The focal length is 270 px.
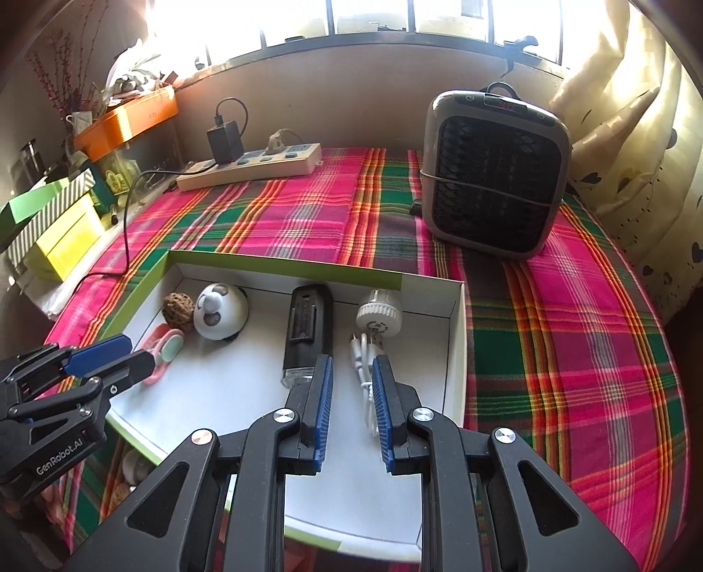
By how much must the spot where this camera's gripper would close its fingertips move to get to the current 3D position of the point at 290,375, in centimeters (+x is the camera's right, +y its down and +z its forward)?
(-3.2, 0.6, 0.9)

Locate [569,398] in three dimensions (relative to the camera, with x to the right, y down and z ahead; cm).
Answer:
(14.4, 6.8, 12.4)

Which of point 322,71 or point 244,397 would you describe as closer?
point 244,397

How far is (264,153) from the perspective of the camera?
37.3cm

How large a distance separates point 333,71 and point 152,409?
53.3 cm

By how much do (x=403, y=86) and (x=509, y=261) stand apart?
359mm

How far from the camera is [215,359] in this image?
16.7 cm

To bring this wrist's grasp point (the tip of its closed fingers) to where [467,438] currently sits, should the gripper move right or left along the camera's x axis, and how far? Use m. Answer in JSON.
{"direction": "right", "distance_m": 0.034}

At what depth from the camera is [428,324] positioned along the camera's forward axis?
0.172 meters

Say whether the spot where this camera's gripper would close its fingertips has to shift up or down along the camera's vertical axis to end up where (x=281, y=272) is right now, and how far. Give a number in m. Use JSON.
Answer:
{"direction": "up", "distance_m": 0.052}

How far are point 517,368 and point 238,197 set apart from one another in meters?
0.363

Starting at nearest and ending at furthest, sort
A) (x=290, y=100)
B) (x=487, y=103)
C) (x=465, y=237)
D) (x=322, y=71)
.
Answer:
(x=487, y=103), (x=465, y=237), (x=322, y=71), (x=290, y=100)

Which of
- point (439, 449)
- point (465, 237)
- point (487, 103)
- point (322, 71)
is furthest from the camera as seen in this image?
point (322, 71)

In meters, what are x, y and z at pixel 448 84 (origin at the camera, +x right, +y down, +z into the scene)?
(0.166, -0.353, 0.329)

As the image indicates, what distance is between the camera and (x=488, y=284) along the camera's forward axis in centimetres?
19.5

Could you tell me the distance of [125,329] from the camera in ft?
0.532

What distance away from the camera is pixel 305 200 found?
298 mm

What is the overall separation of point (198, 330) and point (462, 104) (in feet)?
0.792

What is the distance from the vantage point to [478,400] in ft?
0.450

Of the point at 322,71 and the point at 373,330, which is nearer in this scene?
the point at 373,330

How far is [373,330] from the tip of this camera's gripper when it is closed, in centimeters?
3.8

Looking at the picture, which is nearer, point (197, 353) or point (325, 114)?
point (197, 353)

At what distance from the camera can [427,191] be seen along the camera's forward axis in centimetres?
20.0

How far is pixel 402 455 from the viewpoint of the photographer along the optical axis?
0.066m

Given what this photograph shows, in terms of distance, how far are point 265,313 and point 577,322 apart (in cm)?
24.7

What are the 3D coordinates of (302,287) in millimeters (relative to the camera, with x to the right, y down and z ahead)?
(-30, -5, 175)

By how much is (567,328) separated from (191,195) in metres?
0.518
